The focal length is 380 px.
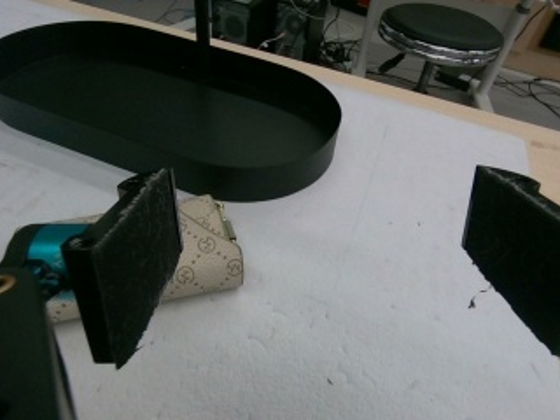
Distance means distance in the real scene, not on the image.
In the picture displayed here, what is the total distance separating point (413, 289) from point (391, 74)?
1.835 m

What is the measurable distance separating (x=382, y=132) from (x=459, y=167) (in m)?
0.072

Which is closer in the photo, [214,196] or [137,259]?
[137,259]

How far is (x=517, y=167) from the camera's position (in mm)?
316

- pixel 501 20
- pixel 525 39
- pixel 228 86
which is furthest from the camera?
pixel 525 39

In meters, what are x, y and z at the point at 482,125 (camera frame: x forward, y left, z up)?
(0.386, -0.209, 0.088)

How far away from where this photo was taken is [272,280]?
0.698 ft

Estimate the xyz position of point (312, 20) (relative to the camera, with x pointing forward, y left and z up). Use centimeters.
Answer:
(163.4, -14.1, 82.1)

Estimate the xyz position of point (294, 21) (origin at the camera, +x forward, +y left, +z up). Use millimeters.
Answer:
(1606, -64, 799)

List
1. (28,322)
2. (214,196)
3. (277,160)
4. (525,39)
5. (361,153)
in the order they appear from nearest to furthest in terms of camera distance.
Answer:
1. (28,322)
2. (214,196)
3. (277,160)
4. (361,153)
5. (525,39)

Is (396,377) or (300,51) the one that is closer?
(396,377)

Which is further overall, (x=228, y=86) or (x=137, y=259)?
(x=228, y=86)

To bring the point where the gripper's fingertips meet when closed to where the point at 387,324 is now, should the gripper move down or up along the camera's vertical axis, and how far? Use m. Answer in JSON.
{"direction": "down", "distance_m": 0.054}

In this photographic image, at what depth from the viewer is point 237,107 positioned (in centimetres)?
33.3

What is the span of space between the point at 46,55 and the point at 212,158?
0.213 meters

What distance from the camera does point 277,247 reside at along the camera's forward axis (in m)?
0.230

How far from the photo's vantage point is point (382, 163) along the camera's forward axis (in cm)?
30.2

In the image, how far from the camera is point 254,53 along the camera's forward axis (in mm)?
442

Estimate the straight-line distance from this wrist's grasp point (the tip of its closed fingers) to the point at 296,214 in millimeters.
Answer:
140

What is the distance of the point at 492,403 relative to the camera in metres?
0.173

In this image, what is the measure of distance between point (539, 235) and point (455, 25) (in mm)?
1074

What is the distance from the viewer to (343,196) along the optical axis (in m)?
0.269

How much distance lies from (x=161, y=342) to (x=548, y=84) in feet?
8.796

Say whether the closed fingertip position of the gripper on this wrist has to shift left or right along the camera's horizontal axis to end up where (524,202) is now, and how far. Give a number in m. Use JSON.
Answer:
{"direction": "right", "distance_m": 0.041}

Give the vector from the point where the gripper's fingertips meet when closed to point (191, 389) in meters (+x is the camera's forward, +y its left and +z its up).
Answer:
(0.057, 0.051, -0.073)

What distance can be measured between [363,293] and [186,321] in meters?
0.096

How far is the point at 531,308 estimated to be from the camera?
80 millimetres
